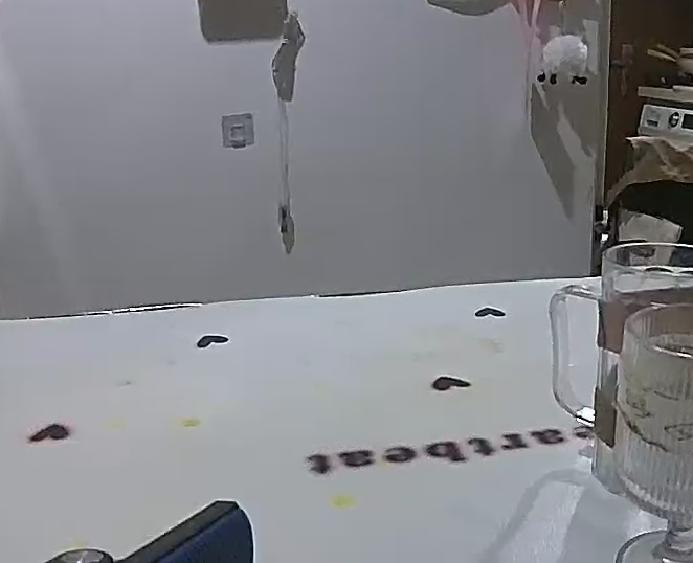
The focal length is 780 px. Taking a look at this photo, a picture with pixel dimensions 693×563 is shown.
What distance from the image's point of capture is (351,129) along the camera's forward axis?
4.465 feet

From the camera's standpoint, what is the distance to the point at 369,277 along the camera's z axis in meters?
1.42

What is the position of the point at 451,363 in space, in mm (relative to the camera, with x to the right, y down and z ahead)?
(82, 64, 607)

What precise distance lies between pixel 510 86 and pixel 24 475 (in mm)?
1134

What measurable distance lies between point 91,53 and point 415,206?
2.117ft

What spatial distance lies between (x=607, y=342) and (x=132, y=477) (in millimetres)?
288

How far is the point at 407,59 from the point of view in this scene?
133.6 centimetres

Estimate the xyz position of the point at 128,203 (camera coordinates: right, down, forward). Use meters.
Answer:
(-0.391, -0.139, 1.351)

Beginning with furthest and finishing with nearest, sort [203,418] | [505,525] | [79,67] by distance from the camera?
1. [79,67]
2. [203,418]
3. [505,525]

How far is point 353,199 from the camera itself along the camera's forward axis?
139.0 centimetres

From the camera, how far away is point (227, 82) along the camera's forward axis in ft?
4.33

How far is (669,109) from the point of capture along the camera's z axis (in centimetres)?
305.5

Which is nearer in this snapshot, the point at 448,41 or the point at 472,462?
the point at 472,462

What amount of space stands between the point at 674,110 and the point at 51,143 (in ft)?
8.44

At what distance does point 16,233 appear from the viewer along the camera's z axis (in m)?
1.34

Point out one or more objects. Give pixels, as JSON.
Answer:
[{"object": "glass mug", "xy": [649, 297]}]

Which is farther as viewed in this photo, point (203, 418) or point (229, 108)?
point (229, 108)

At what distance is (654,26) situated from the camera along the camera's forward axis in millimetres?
3404
